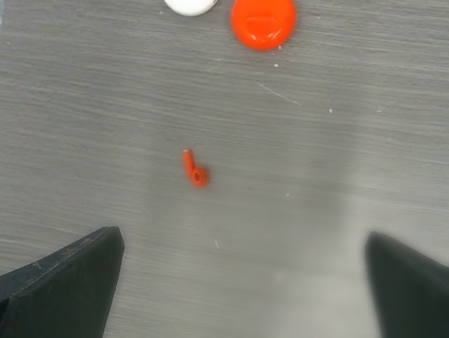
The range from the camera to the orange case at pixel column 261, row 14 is 30.6cm.
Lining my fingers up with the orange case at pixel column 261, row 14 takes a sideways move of 1.1cm right.
